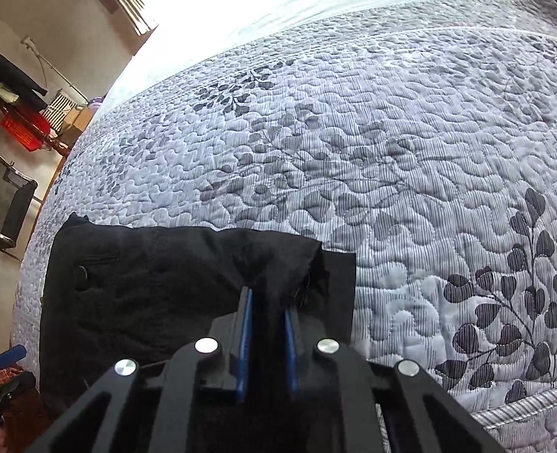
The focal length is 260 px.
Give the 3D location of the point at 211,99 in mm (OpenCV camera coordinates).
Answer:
(-108, -210, 390)

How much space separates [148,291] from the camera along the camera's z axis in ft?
0.446

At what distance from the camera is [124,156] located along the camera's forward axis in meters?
0.424

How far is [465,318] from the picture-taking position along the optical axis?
0.138m

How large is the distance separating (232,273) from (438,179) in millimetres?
172

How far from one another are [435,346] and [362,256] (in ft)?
0.283

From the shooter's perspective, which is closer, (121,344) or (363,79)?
(121,344)

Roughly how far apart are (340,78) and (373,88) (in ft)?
0.177

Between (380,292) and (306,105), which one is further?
(306,105)

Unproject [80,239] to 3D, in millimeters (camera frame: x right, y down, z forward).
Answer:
(-160, 10, 170)

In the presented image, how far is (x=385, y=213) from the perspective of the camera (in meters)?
0.193

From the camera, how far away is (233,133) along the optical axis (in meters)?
0.311

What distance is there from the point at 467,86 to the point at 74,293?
42.0 centimetres

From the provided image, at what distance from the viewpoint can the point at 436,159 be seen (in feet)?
0.622

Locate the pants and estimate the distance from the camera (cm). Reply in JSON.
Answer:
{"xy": [163, 286], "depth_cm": 13.6}

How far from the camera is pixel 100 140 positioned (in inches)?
21.31

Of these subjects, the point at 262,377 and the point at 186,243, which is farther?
the point at 186,243

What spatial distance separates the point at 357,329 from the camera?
16.8 centimetres
